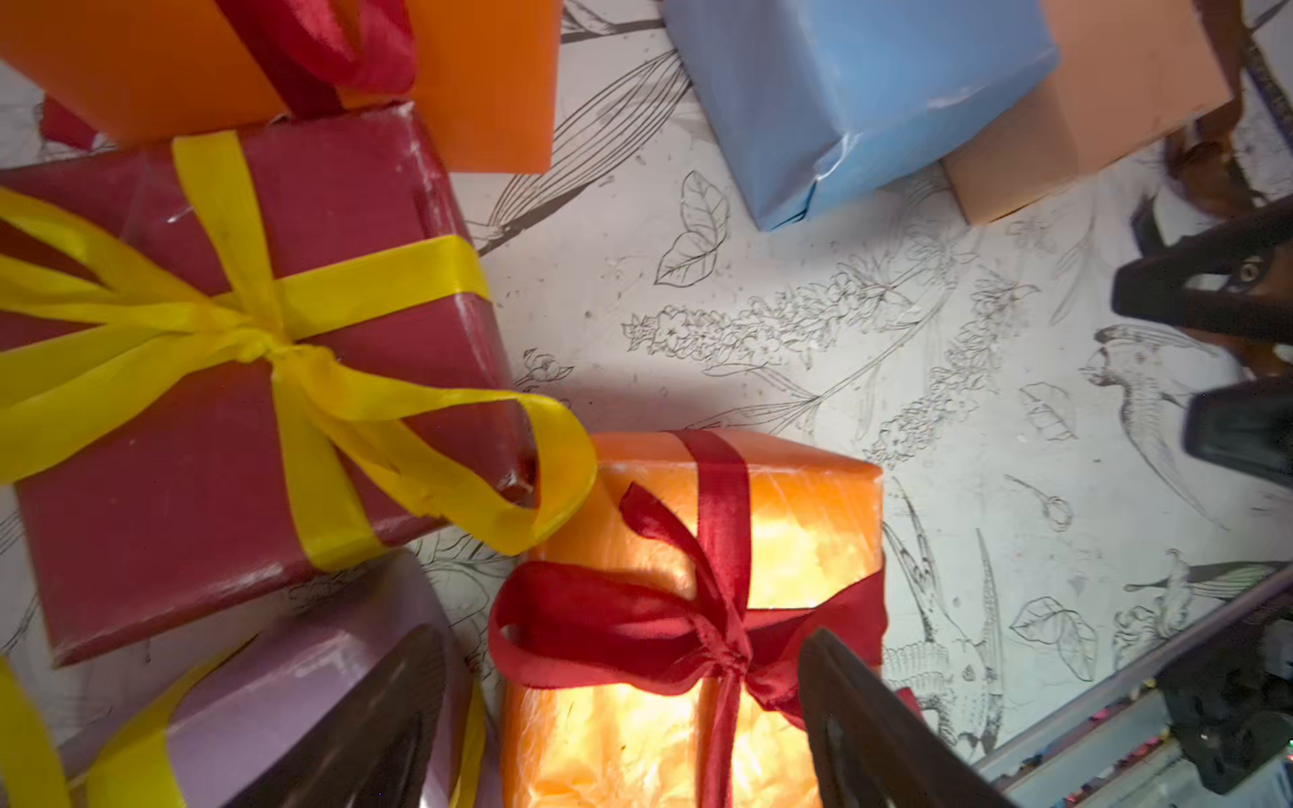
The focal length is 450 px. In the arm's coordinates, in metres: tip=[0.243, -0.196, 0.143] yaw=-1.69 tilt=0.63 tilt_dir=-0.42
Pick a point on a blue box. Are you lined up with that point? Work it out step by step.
Blue box: pixel (842, 91)
Spot straight below the gripper: (594, 592)
Gap right in the picture ≈ 0.101 m
Gap up in the picture ≈ 0.176 m
Picture right, in the arm's axes = (cos(yaw), sin(yaw)) = (cos(-1.69), sin(-1.69)) = (-0.119, -0.993)
Picture up, in the arm's axes = (-sin(yaw), cos(yaw)) = (0.993, -0.119)
Move = gap right × picture right + gap up × picture up = 0.101 × (-0.119, -0.993) + 0.176 × (0.993, -0.119) = (0.163, -0.121) m
Goal = tip + move = (0.243, -0.196) + (0.163, -0.121) = (0.406, -0.317) m
Length of the move = √(0.163² + (-0.121)²) = 0.203 m
Lined up (within 0.02 m)? 0.203 ≥ 0.02, so no
